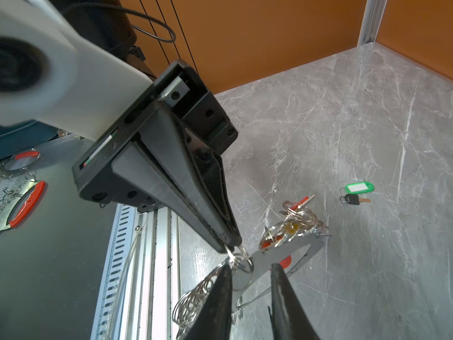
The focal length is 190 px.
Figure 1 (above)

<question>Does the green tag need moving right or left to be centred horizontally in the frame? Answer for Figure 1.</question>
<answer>Left.</answer>
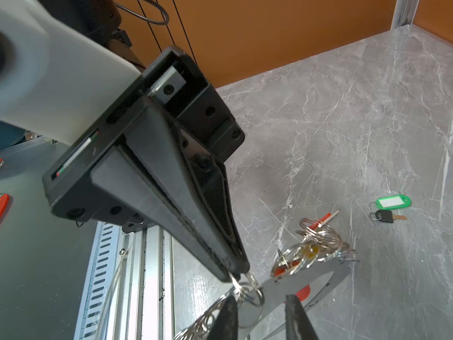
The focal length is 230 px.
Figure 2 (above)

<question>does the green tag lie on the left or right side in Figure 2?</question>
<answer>Right.</answer>
